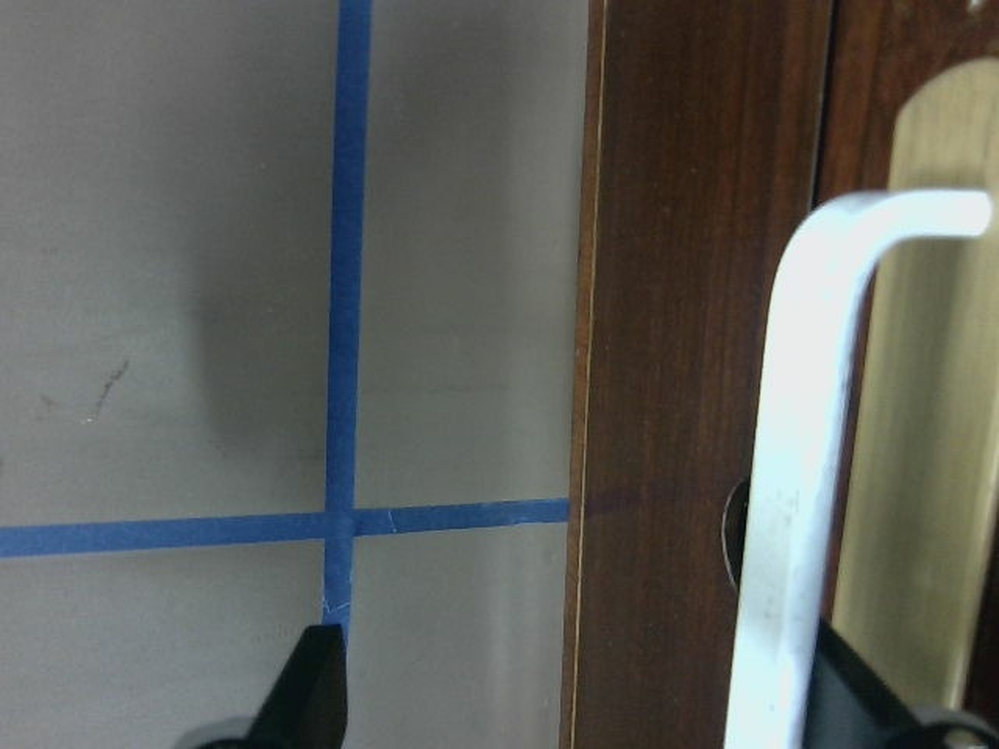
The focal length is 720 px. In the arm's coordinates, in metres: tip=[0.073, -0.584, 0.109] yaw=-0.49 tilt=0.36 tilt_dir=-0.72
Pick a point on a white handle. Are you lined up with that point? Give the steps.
White handle: pixel (834, 253)
Going straight down, the gripper lands at: (431, 481)
Error right in the image ~ 0.027 m
Error up in the image ~ 0.083 m
Image right, in the arm's axes = (cos(yaw), sin(yaw)) = (cos(-0.49), sin(-0.49)) = (0.882, -0.471)
Image up, in the arm's axes = (-sin(yaw), cos(yaw)) = (0.471, 0.882)
Move = error right * image right + error up * image up = 0.027 * (0.882, -0.471) + 0.083 * (0.471, 0.882) = (0.063, 0.060) m
New position = tip + move = (0.073, -0.584) + (0.063, 0.060) = (0.136, -0.524) m
Distance to move = sqrt(0.063**2 + 0.060**2) = 0.087 m
Lined up (within 0.02 m)? 0.087 >= 0.02, so no
